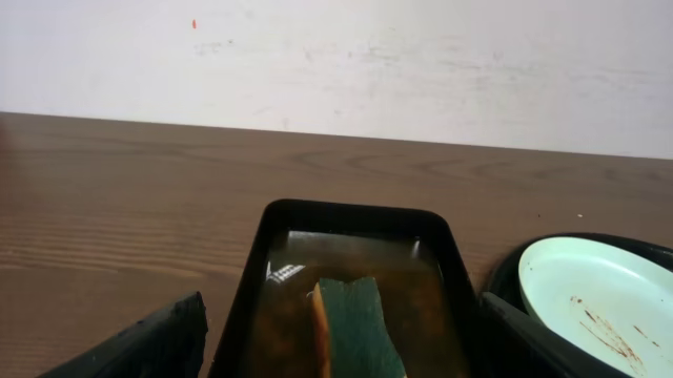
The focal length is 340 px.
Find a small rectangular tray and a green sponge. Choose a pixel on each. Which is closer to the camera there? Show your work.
Small rectangular tray: pixel (340, 242), depth: about 36.7 cm
Green sponge: pixel (359, 355), depth: about 22.8 cm
Compare the depths: 22.8 < 36.7
Closer: green sponge
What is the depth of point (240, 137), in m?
0.581
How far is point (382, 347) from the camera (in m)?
0.234
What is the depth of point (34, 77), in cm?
55.5
